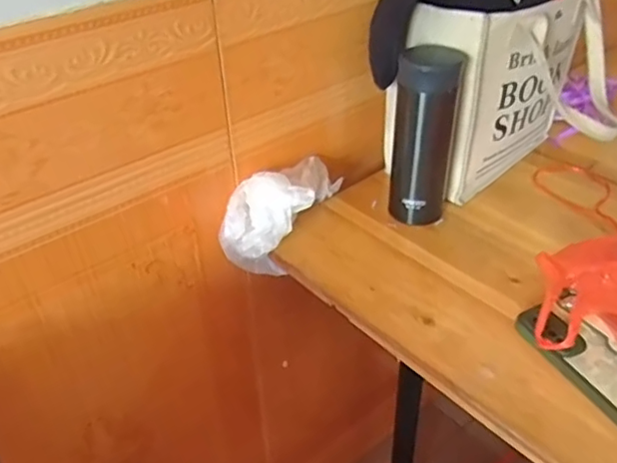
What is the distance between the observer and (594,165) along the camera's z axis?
0.80 m

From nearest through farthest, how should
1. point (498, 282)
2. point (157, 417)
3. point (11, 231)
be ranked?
point (11, 231), point (498, 282), point (157, 417)

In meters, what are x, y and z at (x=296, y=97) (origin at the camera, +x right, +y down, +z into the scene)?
(-0.014, -0.154, 0.691)

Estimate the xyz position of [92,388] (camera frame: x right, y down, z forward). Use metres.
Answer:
(-0.245, 0.178, 0.681)

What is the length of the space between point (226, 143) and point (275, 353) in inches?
14.92

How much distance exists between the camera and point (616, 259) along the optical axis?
59.0cm

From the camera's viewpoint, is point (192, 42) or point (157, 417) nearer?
point (192, 42)

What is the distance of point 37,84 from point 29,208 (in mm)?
114

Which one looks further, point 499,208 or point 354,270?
point 499,208

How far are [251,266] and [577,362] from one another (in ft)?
1.20

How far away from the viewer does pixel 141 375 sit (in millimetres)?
730

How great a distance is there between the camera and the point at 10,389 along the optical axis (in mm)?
604

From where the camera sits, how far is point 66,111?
1.698 ft

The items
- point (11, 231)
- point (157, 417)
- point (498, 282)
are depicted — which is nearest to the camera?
point (11, 231)

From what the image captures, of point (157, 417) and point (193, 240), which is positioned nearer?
point (193, 240)

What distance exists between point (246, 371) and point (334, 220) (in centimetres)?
29.0

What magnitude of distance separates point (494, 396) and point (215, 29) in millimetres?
419

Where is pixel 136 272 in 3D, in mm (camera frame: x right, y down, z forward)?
(-185, 44, 645)

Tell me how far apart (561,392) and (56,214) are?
476 mm

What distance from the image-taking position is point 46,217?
553 mm

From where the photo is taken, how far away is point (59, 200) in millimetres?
554

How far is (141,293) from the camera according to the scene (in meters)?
0.66

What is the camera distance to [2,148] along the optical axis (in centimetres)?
49.8
